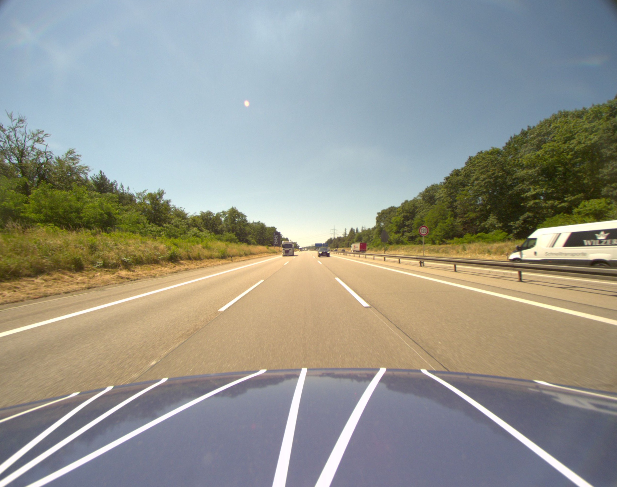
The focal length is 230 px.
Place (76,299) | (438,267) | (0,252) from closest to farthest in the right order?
1. (76,299)
2. (0,252)
3. (438,267)

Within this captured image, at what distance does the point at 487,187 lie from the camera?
5049cm

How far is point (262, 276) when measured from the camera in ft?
46.7

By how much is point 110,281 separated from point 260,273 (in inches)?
324

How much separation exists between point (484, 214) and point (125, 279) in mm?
71663

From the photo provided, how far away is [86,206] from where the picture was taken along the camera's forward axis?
73.1 feet

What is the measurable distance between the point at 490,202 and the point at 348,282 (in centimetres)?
5710

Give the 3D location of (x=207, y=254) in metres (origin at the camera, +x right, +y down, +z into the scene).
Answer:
(-12.55, 1.40, 28.51)

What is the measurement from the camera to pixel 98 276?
1218 centimetres

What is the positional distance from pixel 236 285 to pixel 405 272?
9.95m

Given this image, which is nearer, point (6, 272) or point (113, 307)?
point (113, 307)

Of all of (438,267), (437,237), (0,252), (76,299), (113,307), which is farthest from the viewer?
(437,237)

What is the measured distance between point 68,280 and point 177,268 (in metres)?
8.41

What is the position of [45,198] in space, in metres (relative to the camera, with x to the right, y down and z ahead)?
(-22.58, -3.81, 19.66)

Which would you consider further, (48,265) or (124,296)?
(48,265)

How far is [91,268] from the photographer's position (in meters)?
12.4

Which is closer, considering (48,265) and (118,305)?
(118,305)

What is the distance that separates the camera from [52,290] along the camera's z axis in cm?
940

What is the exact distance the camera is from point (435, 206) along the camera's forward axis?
7631 centimetres

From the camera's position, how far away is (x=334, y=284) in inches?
414

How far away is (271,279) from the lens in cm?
1277

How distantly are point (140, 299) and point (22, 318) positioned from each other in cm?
290

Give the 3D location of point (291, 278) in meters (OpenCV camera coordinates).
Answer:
(-0.99, 2.02, 13.06)
